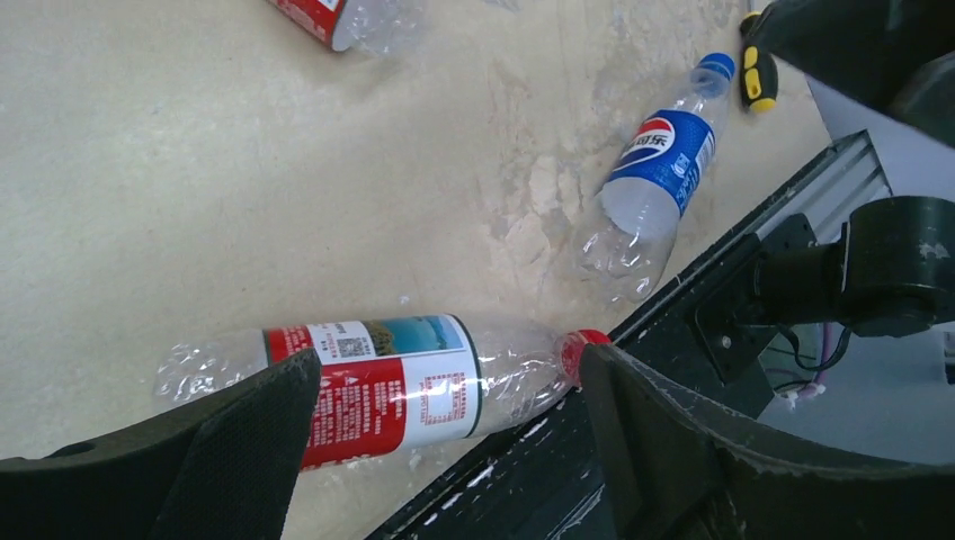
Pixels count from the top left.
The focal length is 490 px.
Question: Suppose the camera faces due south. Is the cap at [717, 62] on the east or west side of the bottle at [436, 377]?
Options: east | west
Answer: west

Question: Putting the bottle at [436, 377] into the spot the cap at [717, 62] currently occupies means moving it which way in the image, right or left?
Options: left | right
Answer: right

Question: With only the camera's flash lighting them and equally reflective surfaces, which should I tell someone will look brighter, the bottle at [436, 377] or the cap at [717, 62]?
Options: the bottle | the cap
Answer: the bottle

